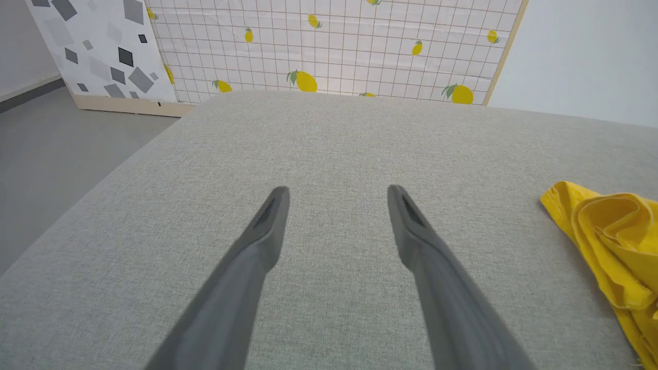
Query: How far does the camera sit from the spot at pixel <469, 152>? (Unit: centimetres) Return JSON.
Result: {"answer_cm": 30.5}
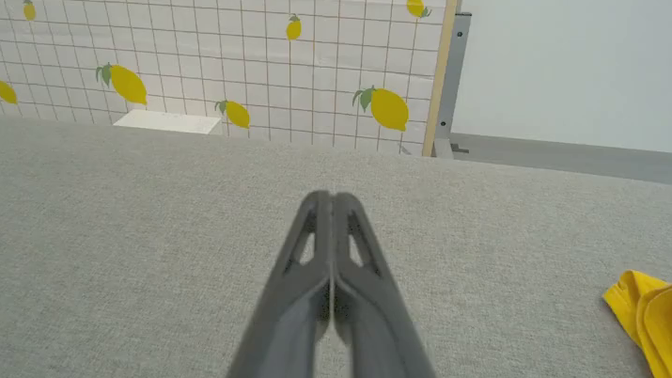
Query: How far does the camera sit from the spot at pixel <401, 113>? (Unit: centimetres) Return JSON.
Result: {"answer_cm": 97.2}
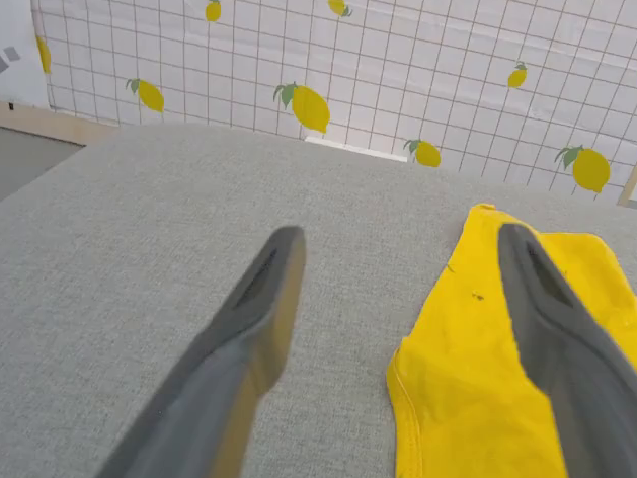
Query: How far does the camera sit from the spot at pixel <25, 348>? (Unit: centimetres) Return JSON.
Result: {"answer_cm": 27.5}
